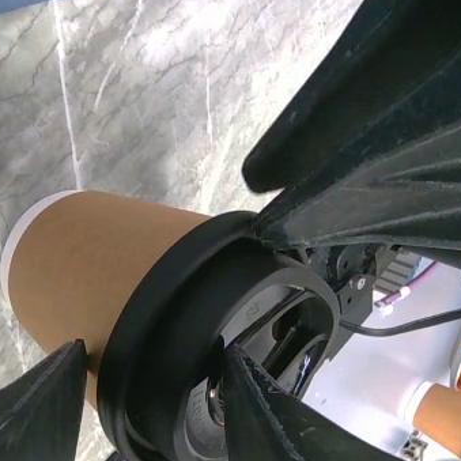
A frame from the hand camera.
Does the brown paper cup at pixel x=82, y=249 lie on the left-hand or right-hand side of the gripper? left
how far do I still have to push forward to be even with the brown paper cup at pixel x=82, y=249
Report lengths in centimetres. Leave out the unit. 3.4
